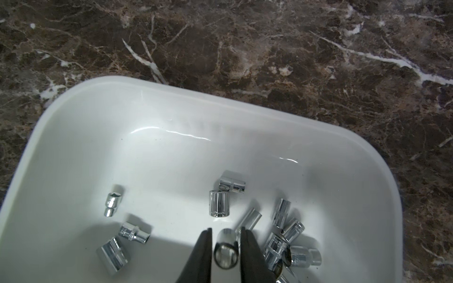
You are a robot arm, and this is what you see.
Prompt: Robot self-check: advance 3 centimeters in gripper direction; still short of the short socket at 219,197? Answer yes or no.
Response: yes

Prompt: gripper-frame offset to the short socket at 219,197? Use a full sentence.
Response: The fingertips will meet the short socket at 219,197 after a gripper-frame move of 0.6 centimeters left, 2.6 centimeters down and 5.5 centimeters forward.

